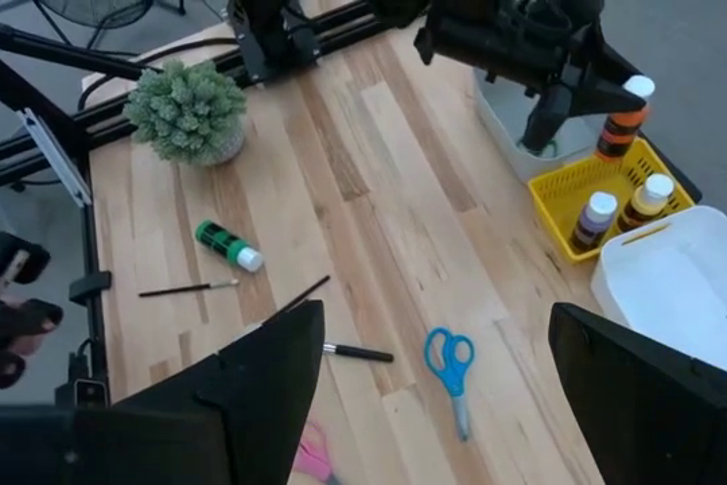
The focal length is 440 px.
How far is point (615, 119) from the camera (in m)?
0.425
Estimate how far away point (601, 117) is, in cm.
58.1
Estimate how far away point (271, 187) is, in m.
0.640
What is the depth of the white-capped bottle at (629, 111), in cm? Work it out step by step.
Physical size ~ 9.2 cm
Endpoints: (605, 159), (647, 77)
Size in pixels = sqrt((647 - 605)**2 + (159 - 77)**2) = 92 px
Distance from the camera = focal length * physical size / size in pixels = 440 * 9.2 / 92 = 44.0 cm
